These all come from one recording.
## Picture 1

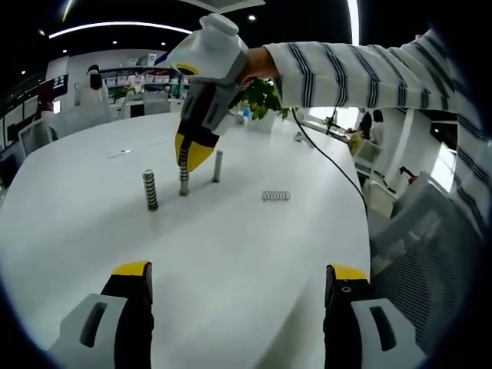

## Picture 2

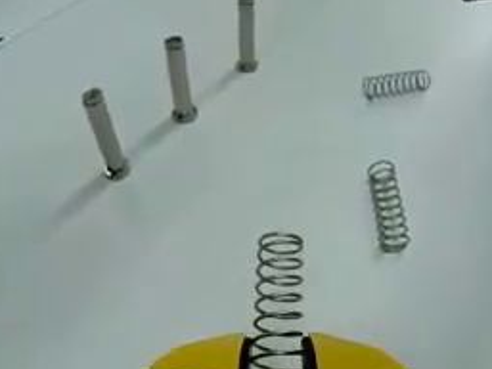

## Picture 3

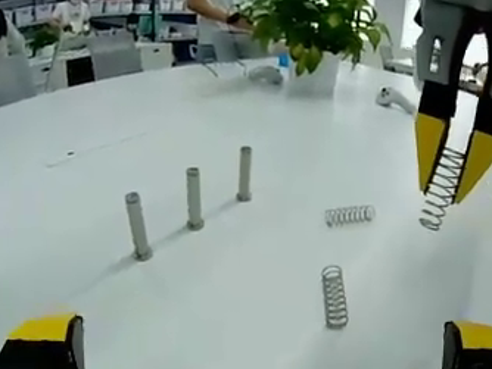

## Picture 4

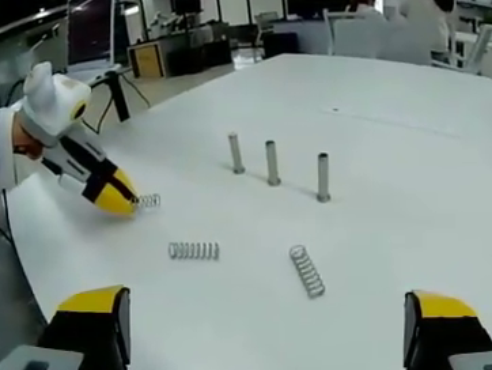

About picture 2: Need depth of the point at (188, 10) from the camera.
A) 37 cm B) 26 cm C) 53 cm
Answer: A
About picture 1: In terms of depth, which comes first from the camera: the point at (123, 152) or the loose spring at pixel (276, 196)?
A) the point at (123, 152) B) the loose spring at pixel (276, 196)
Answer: B
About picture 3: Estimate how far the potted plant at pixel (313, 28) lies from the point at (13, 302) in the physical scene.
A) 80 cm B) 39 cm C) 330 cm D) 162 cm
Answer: A
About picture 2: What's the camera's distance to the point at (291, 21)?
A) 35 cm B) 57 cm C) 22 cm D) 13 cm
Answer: A
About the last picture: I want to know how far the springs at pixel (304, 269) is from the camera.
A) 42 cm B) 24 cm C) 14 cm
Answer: B
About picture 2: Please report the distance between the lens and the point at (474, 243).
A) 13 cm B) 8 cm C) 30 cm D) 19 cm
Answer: D
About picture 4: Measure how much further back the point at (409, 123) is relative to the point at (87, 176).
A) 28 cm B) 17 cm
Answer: B
